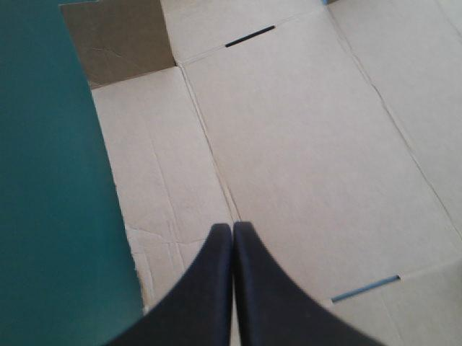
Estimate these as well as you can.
gripper to the box at pixel (x=304, y=143): go left or go right?
=> right
What advance is still needed to bring the fingertips level with the box at pixel (x=304, y=143) (mm)? Roughly is fine.
=> around 230 millimetres
